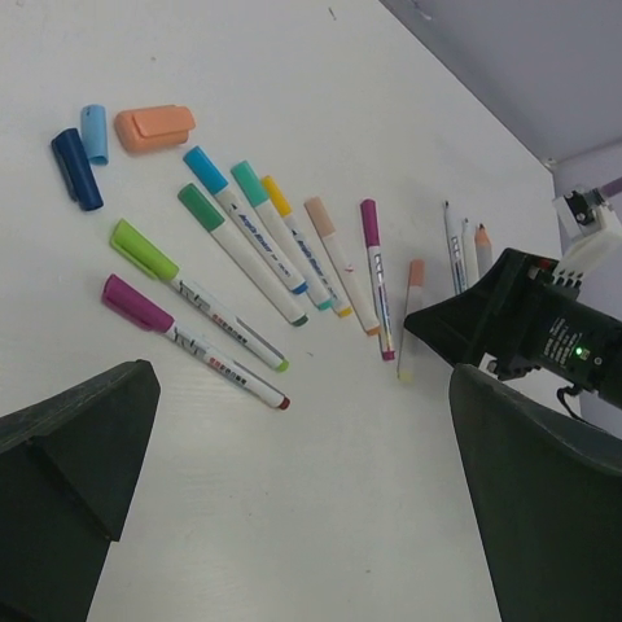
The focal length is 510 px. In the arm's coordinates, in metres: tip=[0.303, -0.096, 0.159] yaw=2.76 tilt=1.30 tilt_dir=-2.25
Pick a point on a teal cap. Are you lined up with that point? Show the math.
Teal cap: pixel (242, 174)
Where the gripper would land if it went straight down: (87, 406)
Gap right in the picture ≈ 0.079 m
Gap up in the picture ≈ 0.162 m
Picture right, in the arm's axes = (cos(yaw), sin(yaw)) = (cos(2.76), sin(2.76)) = (-0.928, 0.372)
Picture up, in the arm's axes = (-sin(yaw), cos(yaw)) = (-0.372, -0.928)
Move = gap right × picture right + gap up × picture up = 0.079 × (-0.928, 0.372) + 0.162 × (-0.372, -0.928) = (-0.134, -0.121) m
Target = tip + move = (0.303, -0.096) + (-0.134, -0.121) = (0.169, -0.217) m
Length of the move = √((-0.134)² + (-0.121)²) = 0.181 m
Lined up (within 0.02 m)? 0.181 ≥ 0.02, so no
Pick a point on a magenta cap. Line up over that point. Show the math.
Magenta cap: pixel (119, 297)
Where the gripper would land if it went straight down: (87, 406)
Gap right in the picture ≈ 0.006 m
Gap up in the picture ≈ 0.056 m
Picture right, in the arm's axes = (cos(yaw), sin(yaw)) = (cos(2.76), sin(2.76)) = (-0.928, 0.372)
Picture up, in the arm's axes = (-sin(yaw), cos(yaw)) = (-0.372, -0.928)
Move = gap right × picture right + gap up × picture up = 0.006 × (-0.928, 0.372) + 0.056 × (-0.372, -0.928) = (-0.026, -0.050) m
Target = tip + move = (0.303, -0.096) + (-0.026, -0.050) = (0.277, -0.146) m
Length of the move = √((-0.026)² + (-0.050)²) = 0.056 m
Lined up before moving (within 0.02 m)? 0.056 ≥ 0.02, so no
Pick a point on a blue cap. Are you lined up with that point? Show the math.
Blue cap: pixel (197, 158)
Where the gripper would land if it went straight down: (87, 406)
Gap right in the picture ≈ 0.043 m
Gap up in the picture ≈ 0.157 m
Picture right, in the arm's axes = (cos(yaw), sin(yaw)) = (cos(2.76), sin(2.76)) = (-0.928, 0.372)
Picture up, in the arm's axes = (-sin(yaw), cos(yaw)) = (-0.372, -0.928)
Move = gap right × picture right + gap up × picture up = 0.043 × (-0.928, 0.372) + 0.157 × (-0.372, -0.928) = (-0.098, -0.130) m
Target = tip + move = (0.303, -0.096) + (-0.098, -0.130) = (0.205, -0.226) m
Length of the move = √((-0.098)² + (-0.130)²) = 0.163 m
Lined up (within 0.02 m)? 0.163 ≥ 0.02, so no
